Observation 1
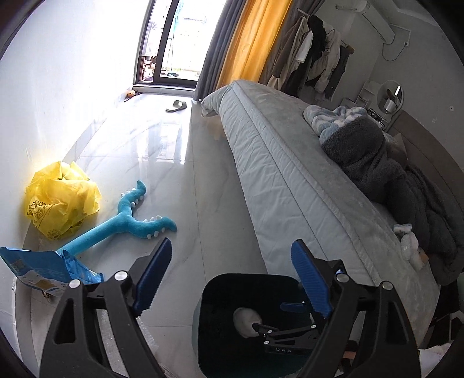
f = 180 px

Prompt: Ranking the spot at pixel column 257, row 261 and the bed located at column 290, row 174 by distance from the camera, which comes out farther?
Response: The spot at pixel column 257, row 261

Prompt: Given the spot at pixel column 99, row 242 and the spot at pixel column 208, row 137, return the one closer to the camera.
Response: The spot at pixel column 99, row 242

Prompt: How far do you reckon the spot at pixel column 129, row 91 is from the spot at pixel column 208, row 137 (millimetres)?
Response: Approximately 1150 millimeters

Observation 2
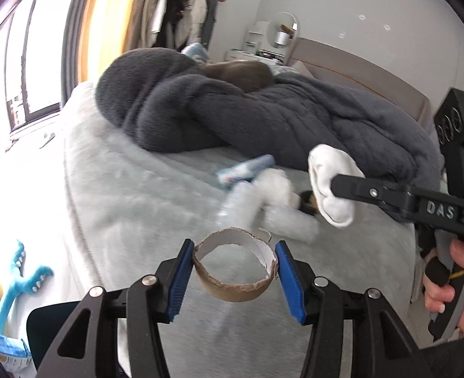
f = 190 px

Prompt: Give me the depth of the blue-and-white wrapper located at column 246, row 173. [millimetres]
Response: Approximately 226 millimeters

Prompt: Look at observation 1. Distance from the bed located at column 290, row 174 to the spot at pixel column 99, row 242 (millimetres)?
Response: Approximately 665 millimeters

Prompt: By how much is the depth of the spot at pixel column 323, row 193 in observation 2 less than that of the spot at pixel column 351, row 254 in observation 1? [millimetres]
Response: 103 millimeters

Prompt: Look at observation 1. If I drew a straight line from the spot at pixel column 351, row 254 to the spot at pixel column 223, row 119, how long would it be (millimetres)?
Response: Approximately 854 millimeters

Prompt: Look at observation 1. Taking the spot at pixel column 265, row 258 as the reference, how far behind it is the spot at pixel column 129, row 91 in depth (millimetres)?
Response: Approximately 969 millimeters

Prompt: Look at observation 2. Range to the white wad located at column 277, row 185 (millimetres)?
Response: Approximately 225 millimeters

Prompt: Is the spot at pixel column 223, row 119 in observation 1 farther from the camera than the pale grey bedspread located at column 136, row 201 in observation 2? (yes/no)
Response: Yes

